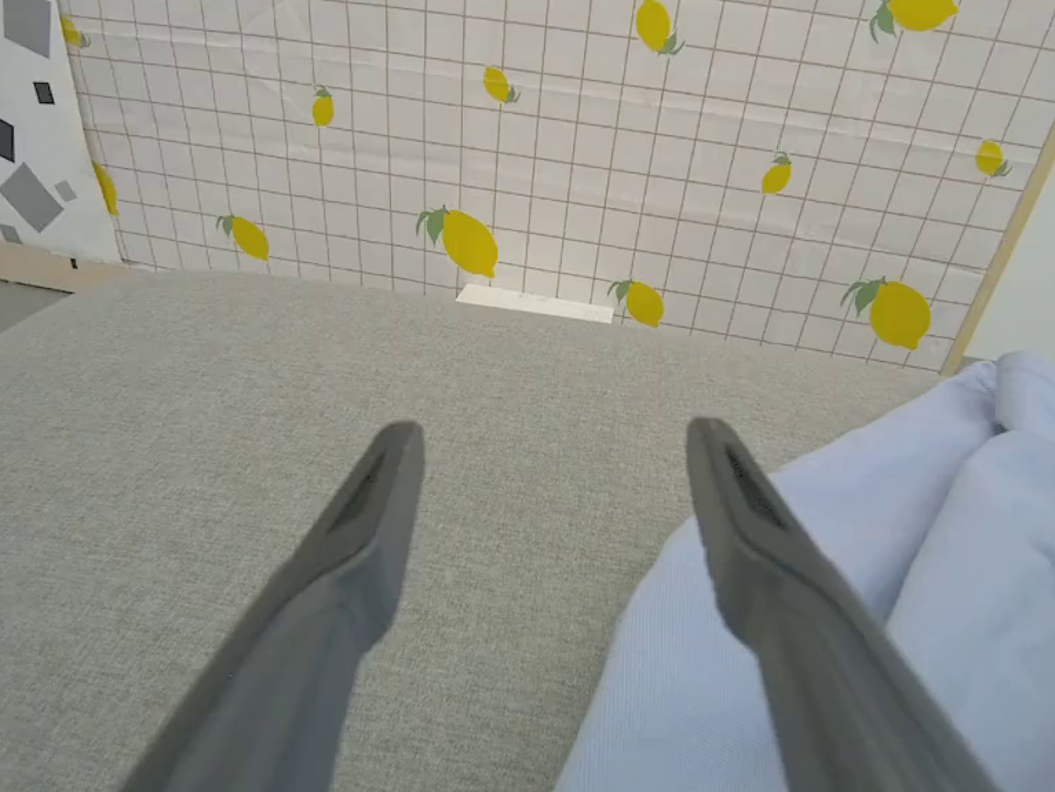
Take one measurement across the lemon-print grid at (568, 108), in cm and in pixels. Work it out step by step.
Actual size ≈ 121.7 cm
Edge pixels: (92, 46), (1032, 169)
Size in the image = √((1032 - 92)² + (169 - 46)²) = 948 px
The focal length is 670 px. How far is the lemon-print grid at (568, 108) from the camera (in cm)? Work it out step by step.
Distance from the camera = focal length × actual size / size in the image = 670 × 121.7 / 948 = 86.0 cm
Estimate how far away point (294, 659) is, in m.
0.07
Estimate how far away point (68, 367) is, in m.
0.35
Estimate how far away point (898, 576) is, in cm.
24.2
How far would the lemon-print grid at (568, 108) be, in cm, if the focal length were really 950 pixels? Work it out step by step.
Distance from the camera = focal length × actual size / size in the image = 950 × 121.7 / 948 = 122.0 cm
